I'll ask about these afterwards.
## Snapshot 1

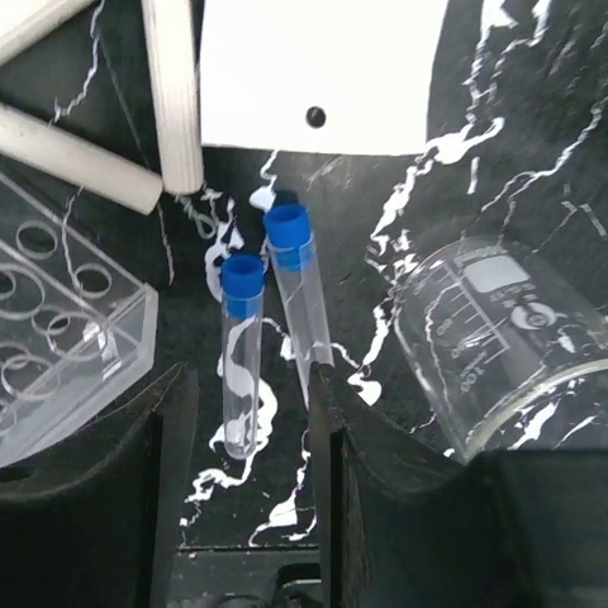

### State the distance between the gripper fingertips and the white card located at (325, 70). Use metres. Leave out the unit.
0.080

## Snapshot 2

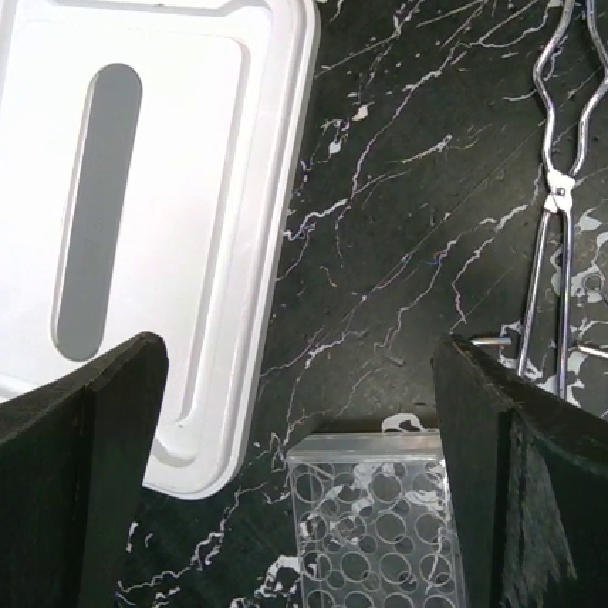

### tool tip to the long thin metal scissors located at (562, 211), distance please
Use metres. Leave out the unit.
0.184

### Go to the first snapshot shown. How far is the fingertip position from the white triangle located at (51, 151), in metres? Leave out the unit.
0.076

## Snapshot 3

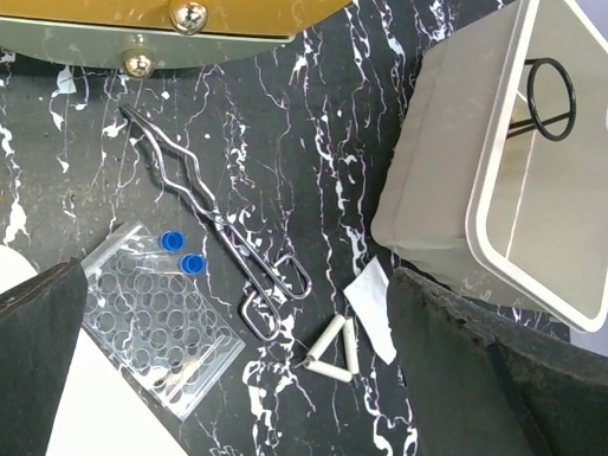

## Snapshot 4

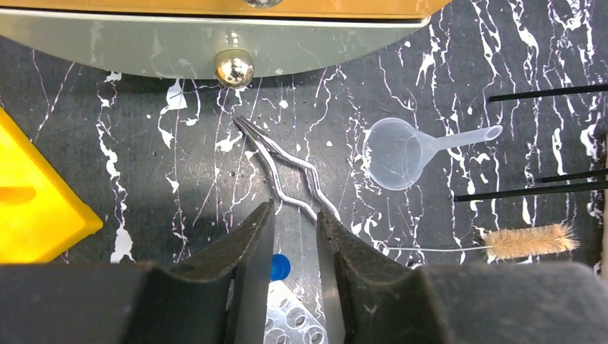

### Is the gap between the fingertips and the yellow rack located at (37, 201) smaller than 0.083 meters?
no

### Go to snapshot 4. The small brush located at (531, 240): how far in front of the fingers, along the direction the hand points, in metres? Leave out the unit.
0.056

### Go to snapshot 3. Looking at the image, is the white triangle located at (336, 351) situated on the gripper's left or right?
right

